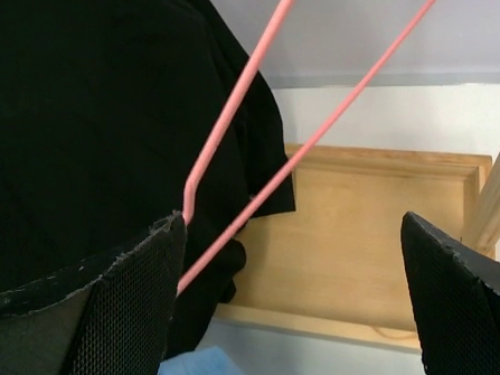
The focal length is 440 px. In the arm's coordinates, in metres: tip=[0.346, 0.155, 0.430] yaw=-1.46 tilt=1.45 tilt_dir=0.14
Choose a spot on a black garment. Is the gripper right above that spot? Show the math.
Black garment: pixel (94, 64)
Where the gripper would land: (356, 374)
Error right in the picture ≈ -0.156 m
Error up in the picture ≈ 0.161 m
Picture right, in the arm's axes = (cos(yaw), sin(yaw)) = (cos(-1.46), sin(-1.46)) = (0.111, -0.994)
Picture up, in the arm's axes = (-sin(yaw), cos(yaw)) = (0.994, 0.111)
Move = error right · picture right + error up · picture up = -0.156 · (0.111, -0.994) + 0.161 · (0.994, 0.111) = (0.143, 0.173) m
New position = tip + move = (0.346, 0.155) + (0.143, 0.173) = (0.489, 0.328) m
Distance to move = √(0.143² + 0.173²) = 0.224 m
Lined up (within 0.02 m)? 0.224 ≥ 0.02, so no
